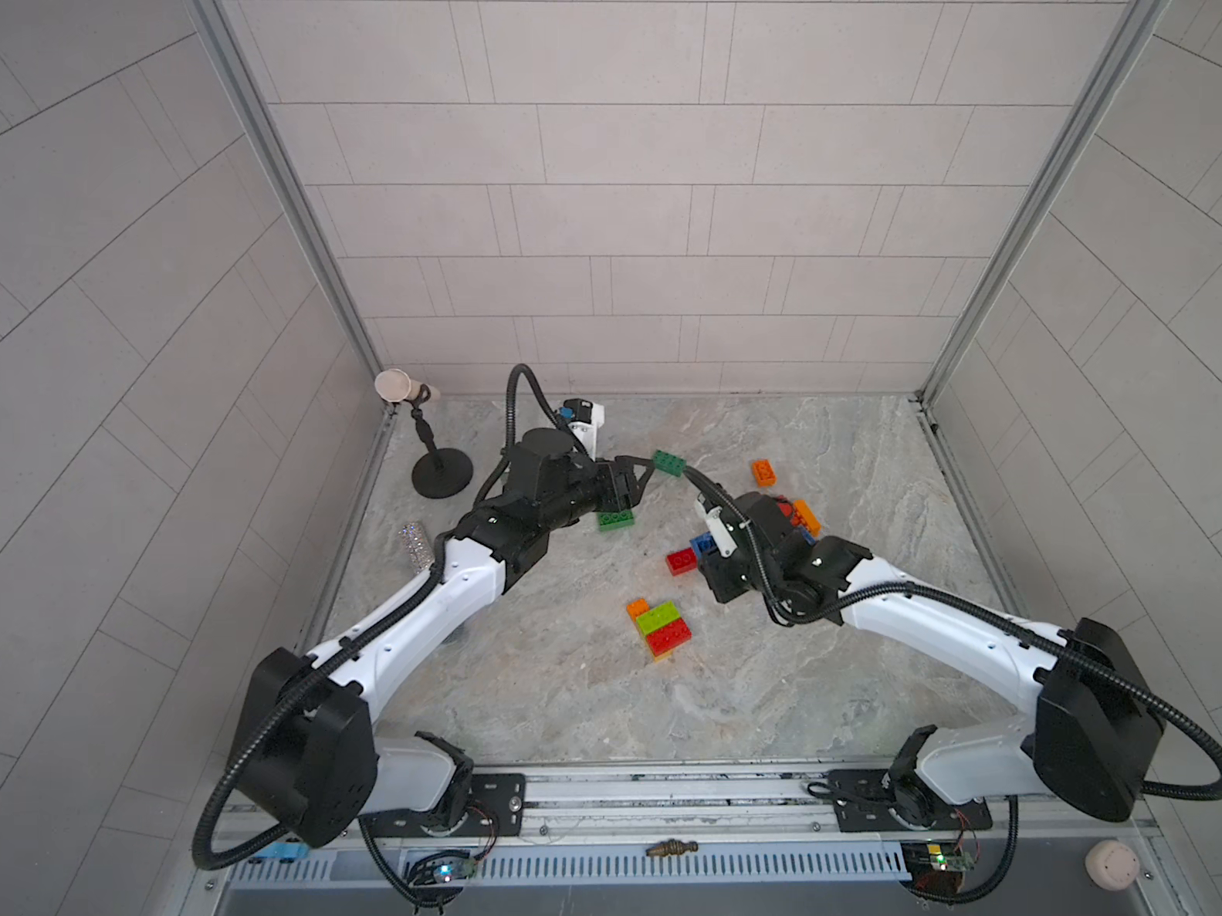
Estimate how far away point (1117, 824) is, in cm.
43.2
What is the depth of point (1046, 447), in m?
0.918
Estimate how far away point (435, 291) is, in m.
1.047
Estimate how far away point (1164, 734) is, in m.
0.432
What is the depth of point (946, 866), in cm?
69.4
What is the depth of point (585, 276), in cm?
102.8
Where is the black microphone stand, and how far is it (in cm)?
(442, 473), 106.6 cm
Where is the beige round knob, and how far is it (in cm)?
(1109, 863), 67.4 cm
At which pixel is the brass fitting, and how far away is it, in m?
(671, 846), 0.694 m
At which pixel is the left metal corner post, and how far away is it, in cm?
(214, 16), 71.7 cm
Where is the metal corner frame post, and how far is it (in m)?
(1138, 20), 0.719 m
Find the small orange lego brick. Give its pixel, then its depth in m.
(765, 477), 1.064 m
